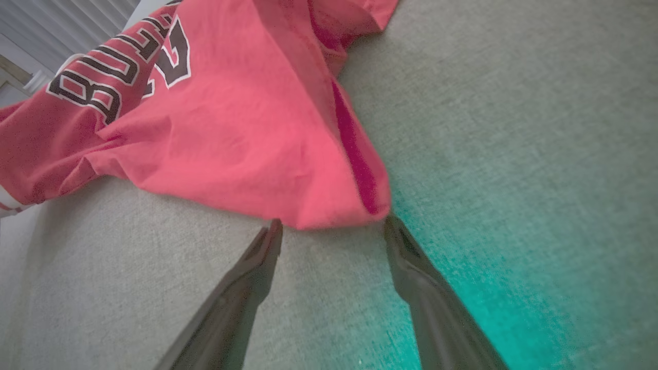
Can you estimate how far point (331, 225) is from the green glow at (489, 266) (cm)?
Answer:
5.8
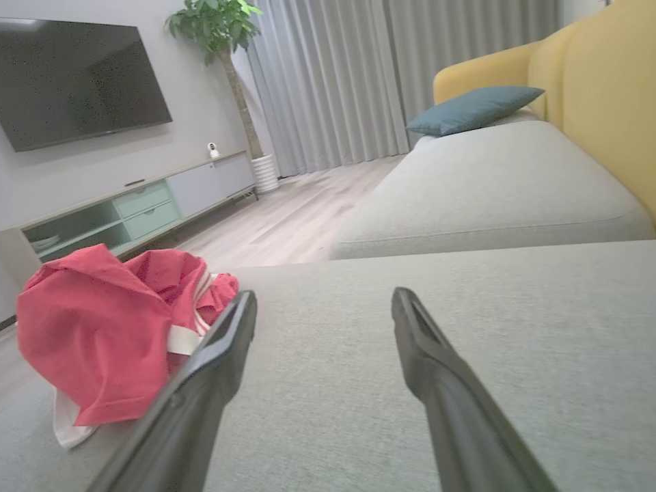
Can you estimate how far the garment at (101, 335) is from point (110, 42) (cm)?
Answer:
301.0
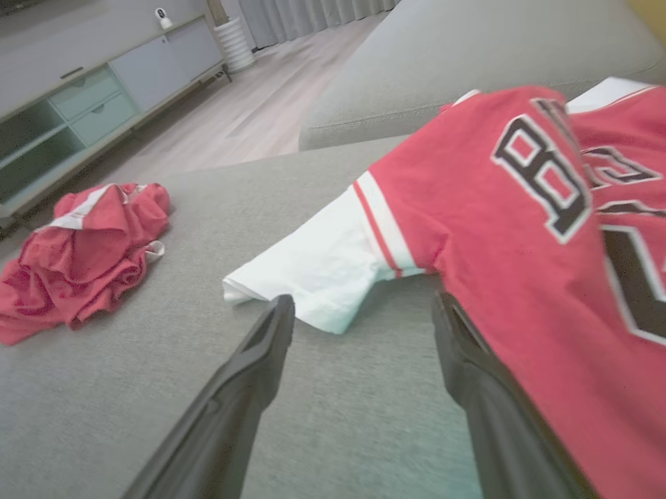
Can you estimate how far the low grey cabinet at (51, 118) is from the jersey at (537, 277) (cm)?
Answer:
248.6
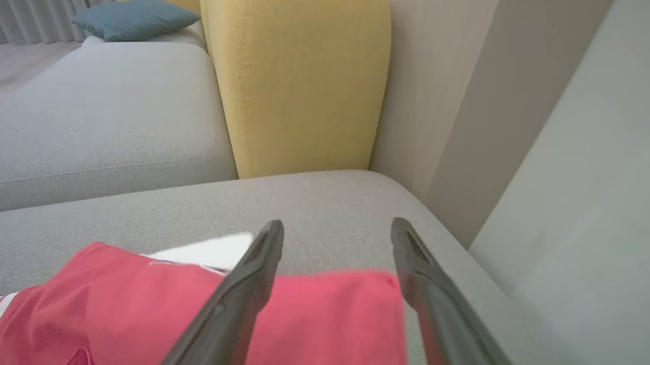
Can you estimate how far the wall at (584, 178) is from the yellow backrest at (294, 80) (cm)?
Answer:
44.0
